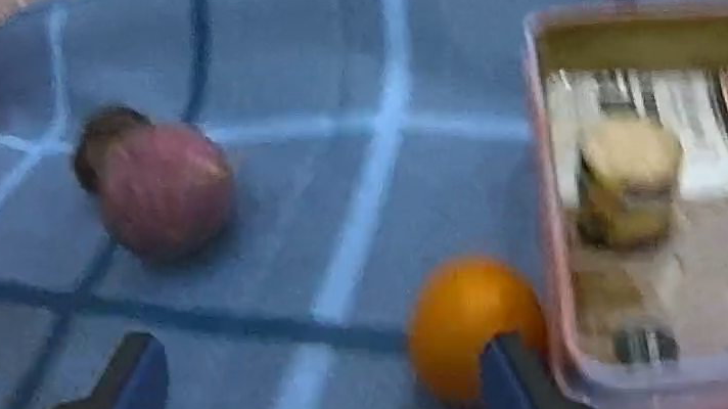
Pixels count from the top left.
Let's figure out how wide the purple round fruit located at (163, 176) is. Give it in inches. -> 1.9 inches
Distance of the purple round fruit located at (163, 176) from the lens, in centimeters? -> 20.8 centimeters
